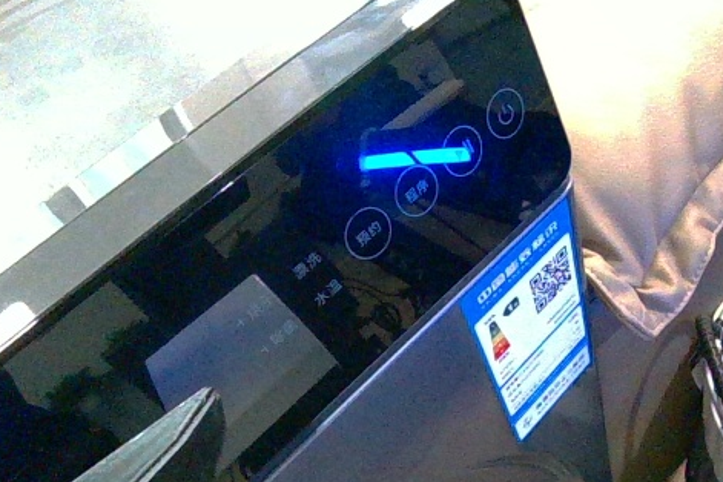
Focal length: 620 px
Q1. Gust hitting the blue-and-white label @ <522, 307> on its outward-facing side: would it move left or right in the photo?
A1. Left

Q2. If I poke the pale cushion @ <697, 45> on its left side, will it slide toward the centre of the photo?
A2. No

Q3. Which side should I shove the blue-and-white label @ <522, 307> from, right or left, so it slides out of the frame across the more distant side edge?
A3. Right

